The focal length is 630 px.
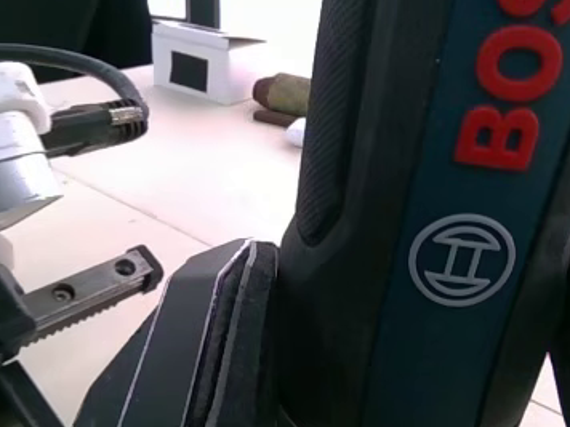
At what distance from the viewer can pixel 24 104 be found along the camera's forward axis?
0.424 ft

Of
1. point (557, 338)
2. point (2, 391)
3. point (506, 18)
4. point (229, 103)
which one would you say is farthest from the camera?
point (229, 103)

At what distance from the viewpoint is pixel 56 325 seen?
0.536 ft

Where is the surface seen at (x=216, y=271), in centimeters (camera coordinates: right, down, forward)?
(-0.8, 0.7, 7.8)

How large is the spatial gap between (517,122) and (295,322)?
0.120ft

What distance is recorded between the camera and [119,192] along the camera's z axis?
0.504m

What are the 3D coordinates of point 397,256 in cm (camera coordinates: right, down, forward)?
(1.2, 0.5, 7.0)

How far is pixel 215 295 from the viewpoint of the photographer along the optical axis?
0.242 ft

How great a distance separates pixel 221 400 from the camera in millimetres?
62

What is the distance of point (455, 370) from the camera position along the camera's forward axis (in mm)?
75

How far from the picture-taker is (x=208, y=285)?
0.246ft

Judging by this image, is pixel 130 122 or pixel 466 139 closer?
pixel 466 139

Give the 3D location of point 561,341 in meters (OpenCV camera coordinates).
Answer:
(0.037, 0.017, 0.083)

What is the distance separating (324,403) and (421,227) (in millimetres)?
29

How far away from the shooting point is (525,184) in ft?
0.215

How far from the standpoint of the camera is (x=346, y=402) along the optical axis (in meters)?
0.080

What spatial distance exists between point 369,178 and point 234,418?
1.10 inches

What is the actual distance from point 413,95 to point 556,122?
0.048ft

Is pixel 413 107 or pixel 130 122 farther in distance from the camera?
pixel 130 122

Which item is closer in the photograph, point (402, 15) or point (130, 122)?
point (402, 15)

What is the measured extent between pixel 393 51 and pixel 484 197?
0.70 inches

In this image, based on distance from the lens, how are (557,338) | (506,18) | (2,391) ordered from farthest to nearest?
(2,391) → (557,338) → (506,18)

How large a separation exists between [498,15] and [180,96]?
712 millimetres
